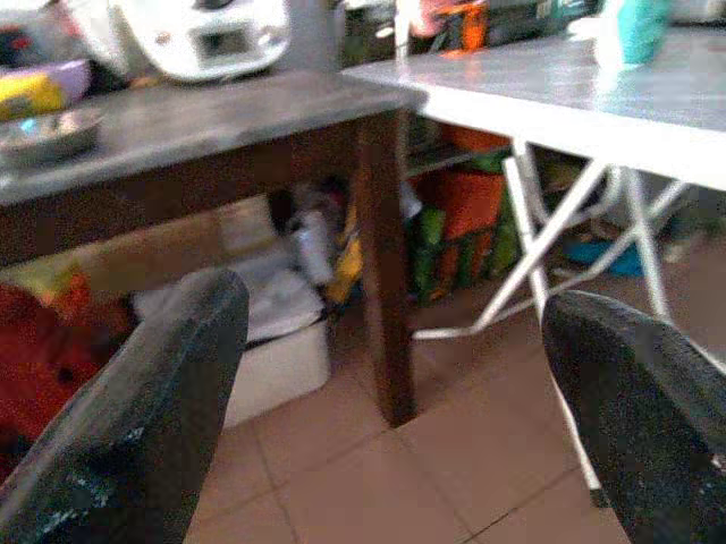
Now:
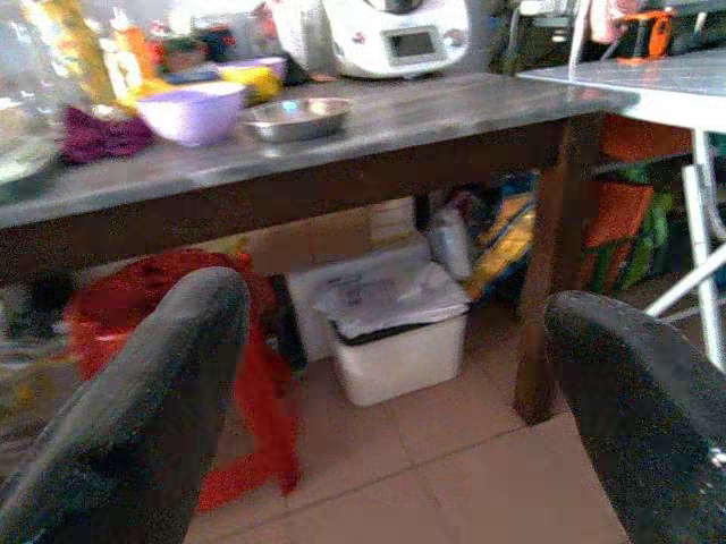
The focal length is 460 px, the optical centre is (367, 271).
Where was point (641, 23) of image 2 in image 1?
[455, 16]
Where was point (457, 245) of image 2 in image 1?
[317, 247]
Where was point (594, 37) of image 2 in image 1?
[417, 31]
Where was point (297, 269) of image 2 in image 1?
[141, 289]
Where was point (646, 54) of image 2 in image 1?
[464, 47]
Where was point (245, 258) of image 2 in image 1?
[80, 281]
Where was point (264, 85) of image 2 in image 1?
[41, 96]
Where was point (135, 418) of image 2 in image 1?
on the gripper
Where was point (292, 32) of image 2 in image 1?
[100, 31]
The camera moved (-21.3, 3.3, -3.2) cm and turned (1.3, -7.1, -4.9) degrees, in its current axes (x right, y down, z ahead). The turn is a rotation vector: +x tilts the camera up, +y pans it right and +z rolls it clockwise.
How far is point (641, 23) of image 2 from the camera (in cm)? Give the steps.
In image 1: (455, 16)
Lens distortion: small
Without the rotation = (455, 16) rotated by (-1.3, 7.1, 4.9) degrees = (536, 32)
Disparity in x = 536 - 641 = -105 px
Pixels from centre = 536 - 367 = 169 px
Depth = (focal length * move right - pixels from centre * move ahead) / disparity = (460 * (-21.3) - 169 * (-3.2)) / (-105) = (-9798 - (-540.8)) / (-105) = -9257.2 / (-105) = 88.2 cm
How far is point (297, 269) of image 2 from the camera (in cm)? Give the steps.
In image 1: (141, 289)
Lens distortion: small
Without the rotation = (141, 289) rotated by (-1.3, 7.1, 4.9) degrees = (207, 282)
Disparity in x = 207 - 297 = -90 px
Pixels from centre = 207 - 367 = -160 px
Depth = (focal length * move right - pixels from centre * move ahead) / disparity = (460 * (-21.3) - (-160) * (-3.2)) / (-90) = (-9798 - 512) / (-90) = -10310 / (-90) = 114.6 cm
